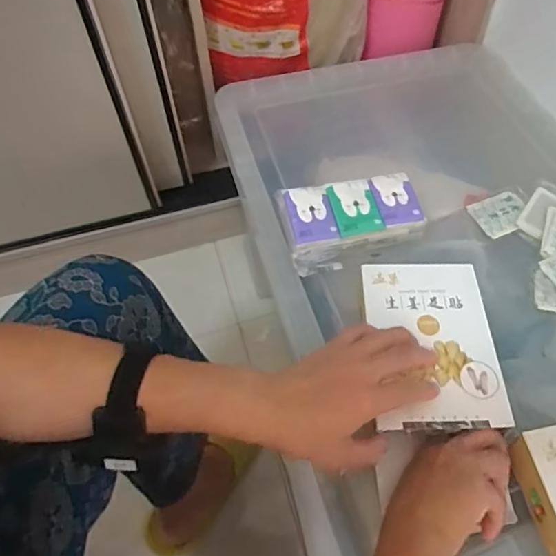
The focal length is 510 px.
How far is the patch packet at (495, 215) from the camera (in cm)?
66.1
